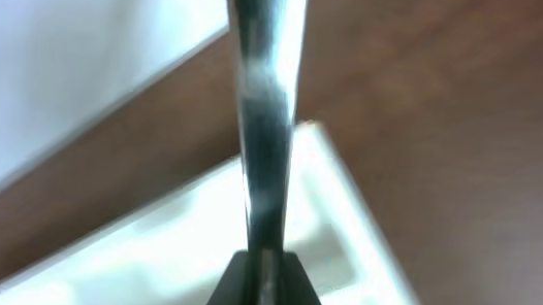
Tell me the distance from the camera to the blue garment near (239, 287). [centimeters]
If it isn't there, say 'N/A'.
N/A

Do you have the container in sight?
yep

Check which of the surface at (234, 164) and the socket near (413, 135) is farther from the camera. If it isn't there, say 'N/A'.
N/A

